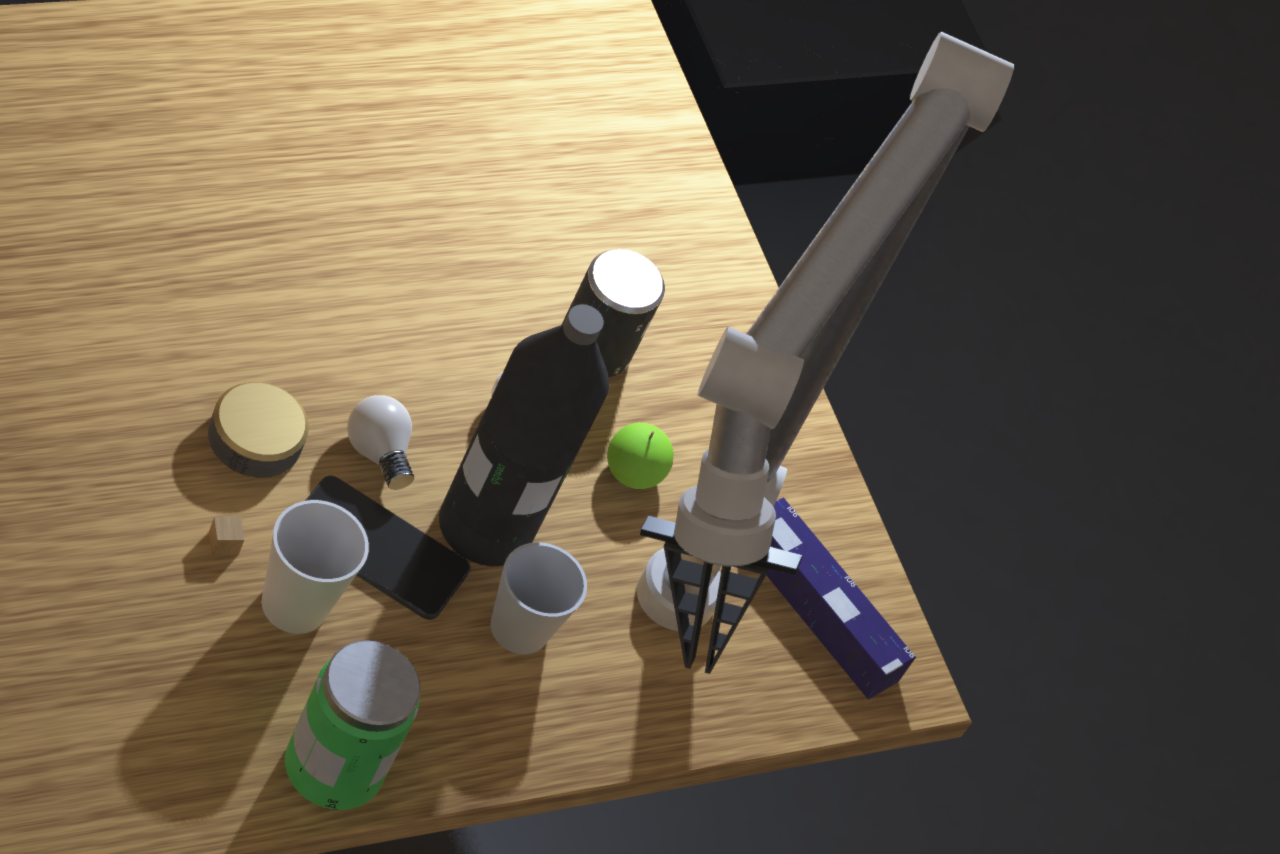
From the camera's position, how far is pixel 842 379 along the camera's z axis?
4.395 m

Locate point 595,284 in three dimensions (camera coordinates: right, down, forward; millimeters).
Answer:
(-41, -130, 2988)

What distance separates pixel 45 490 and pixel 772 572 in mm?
660

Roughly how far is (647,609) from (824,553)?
0.176 m

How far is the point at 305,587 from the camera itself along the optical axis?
2.728 m

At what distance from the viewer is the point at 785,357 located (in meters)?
2.382

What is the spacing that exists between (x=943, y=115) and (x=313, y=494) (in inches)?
28.86

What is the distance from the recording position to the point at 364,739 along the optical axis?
8.590 feet

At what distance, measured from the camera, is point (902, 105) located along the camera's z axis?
177.68 inches

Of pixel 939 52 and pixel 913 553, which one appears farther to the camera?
pixel 913 553

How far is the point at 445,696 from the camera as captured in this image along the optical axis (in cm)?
281.3

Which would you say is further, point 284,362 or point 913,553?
point 913,553

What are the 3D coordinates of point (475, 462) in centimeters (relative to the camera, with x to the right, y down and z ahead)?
(-14.2, 3.1, 282.4)

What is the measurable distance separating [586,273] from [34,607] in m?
0.605

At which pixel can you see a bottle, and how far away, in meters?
[526, 440], 2.759 meters

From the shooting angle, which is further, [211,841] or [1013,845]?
[1013,845]

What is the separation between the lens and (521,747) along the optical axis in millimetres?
2806

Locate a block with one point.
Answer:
(226,535)

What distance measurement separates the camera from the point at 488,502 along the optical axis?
111.64 inches
